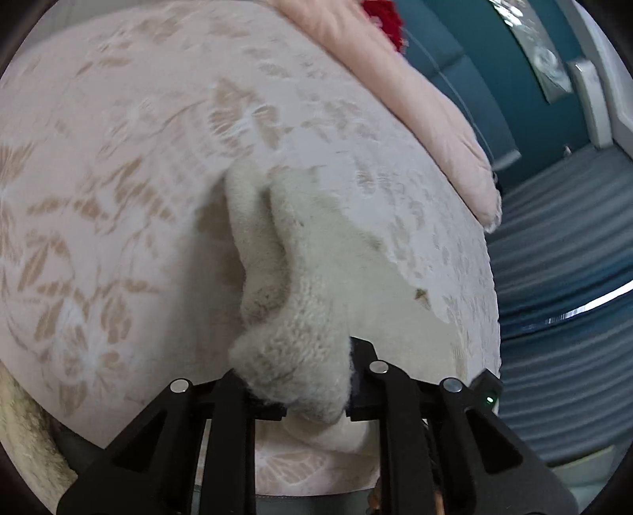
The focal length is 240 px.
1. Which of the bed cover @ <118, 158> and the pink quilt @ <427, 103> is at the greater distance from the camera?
The pink quilt.
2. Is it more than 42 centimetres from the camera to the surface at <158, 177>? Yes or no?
No.
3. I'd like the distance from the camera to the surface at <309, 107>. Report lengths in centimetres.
~39.4 centimetres.
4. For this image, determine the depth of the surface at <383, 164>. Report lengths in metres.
~0.523 metres.
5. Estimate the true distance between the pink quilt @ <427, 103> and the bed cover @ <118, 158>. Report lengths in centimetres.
~110.5 centimetres.
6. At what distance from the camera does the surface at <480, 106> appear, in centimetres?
~127.4 centimetres.
